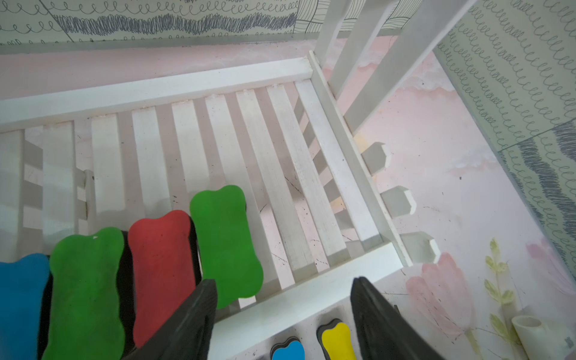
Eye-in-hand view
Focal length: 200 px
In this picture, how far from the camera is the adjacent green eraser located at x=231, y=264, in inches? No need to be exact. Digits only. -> 5
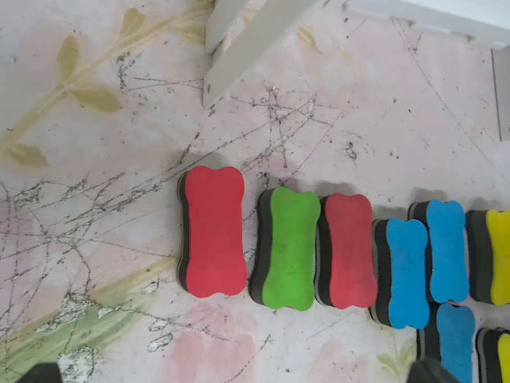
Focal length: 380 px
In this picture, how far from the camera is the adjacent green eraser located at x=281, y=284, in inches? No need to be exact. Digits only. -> 9
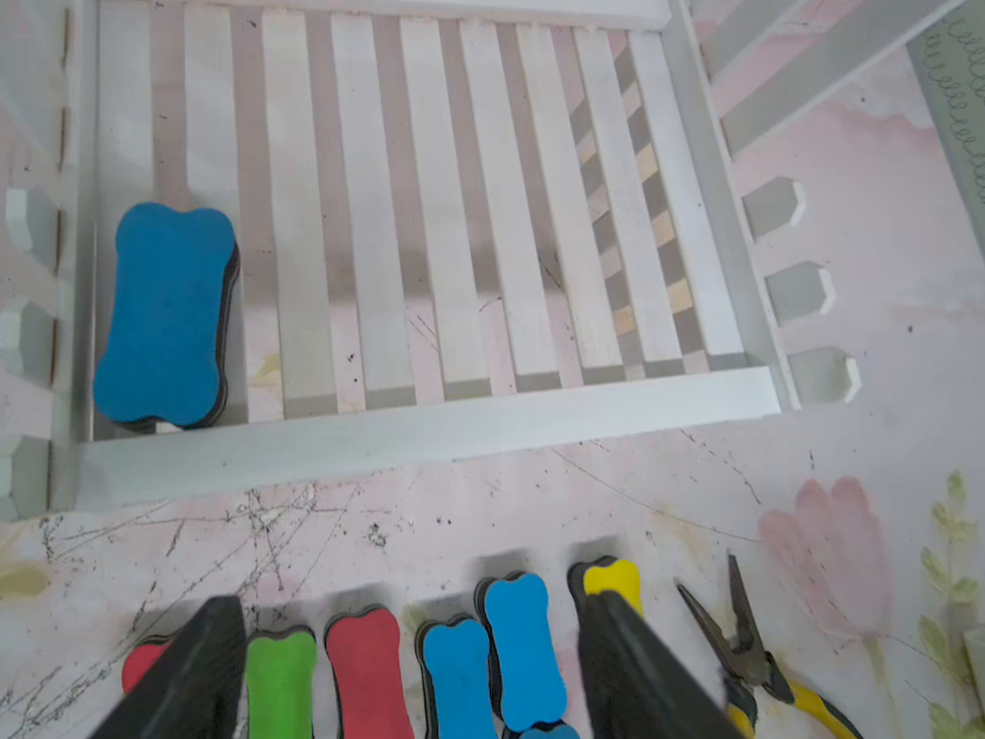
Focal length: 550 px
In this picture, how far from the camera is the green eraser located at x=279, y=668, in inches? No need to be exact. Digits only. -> 11
